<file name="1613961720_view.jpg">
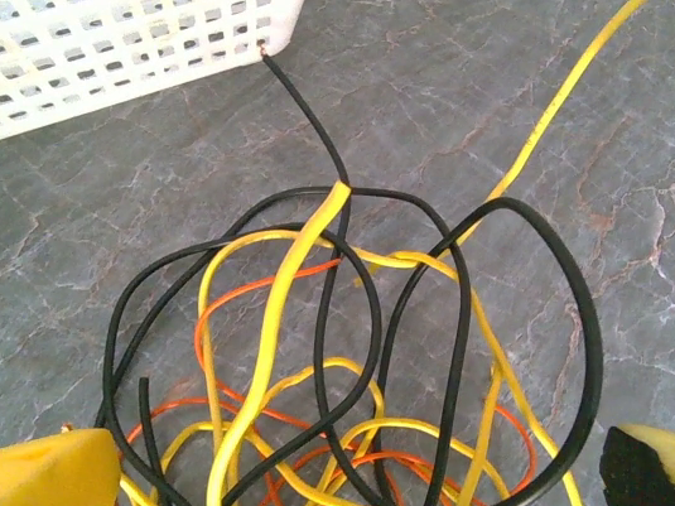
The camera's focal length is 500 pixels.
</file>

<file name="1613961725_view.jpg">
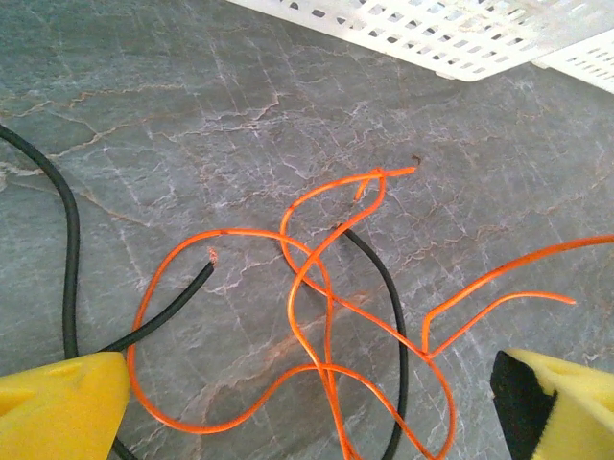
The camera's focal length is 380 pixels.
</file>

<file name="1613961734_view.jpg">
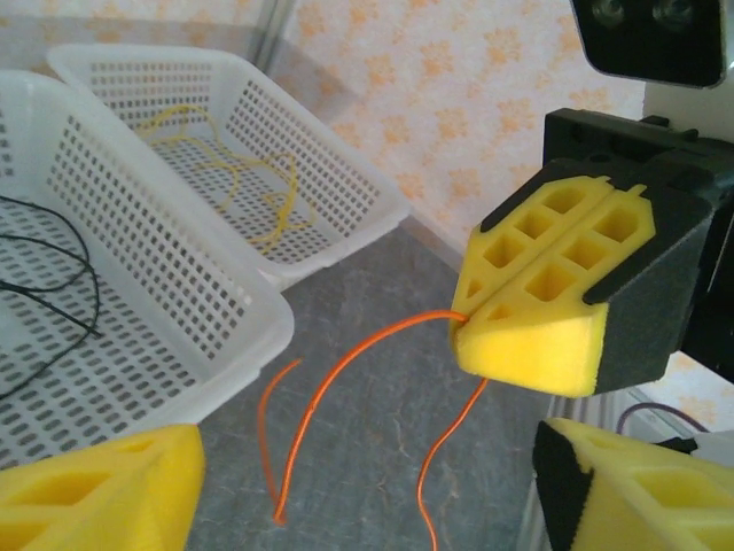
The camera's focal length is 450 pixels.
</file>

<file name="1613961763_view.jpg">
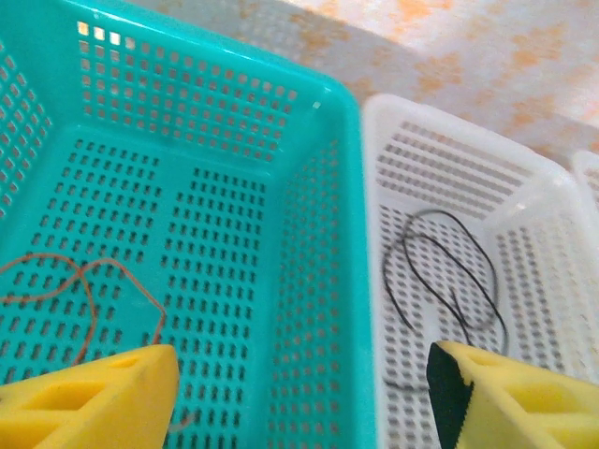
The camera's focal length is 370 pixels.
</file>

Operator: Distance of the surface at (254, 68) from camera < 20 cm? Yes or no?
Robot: no
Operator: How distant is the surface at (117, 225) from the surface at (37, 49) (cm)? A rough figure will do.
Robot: 13
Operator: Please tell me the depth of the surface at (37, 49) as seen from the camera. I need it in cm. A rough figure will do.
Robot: 26
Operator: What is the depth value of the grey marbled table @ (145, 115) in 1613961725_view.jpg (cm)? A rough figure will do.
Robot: 14
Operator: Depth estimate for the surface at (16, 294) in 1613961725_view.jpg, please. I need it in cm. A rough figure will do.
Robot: 11
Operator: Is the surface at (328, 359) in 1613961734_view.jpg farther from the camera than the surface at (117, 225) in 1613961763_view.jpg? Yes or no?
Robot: yes
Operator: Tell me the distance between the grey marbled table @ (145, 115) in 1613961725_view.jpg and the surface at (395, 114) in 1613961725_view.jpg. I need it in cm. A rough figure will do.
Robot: 13
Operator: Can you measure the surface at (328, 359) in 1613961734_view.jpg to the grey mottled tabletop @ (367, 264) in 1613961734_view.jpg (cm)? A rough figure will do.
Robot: 18
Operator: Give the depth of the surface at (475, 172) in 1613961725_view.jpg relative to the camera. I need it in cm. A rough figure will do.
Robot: 22
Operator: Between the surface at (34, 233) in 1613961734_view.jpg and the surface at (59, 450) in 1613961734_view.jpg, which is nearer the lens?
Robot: surface at (59, 450) in 1613961734_view.jpg
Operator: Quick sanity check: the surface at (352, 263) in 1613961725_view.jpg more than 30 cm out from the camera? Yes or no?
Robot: no
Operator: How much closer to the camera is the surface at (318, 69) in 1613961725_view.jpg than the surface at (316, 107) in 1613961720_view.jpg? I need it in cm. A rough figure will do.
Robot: 5
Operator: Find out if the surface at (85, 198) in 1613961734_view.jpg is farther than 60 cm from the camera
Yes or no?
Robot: no
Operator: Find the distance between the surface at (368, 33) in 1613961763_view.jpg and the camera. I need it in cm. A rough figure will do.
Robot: 36
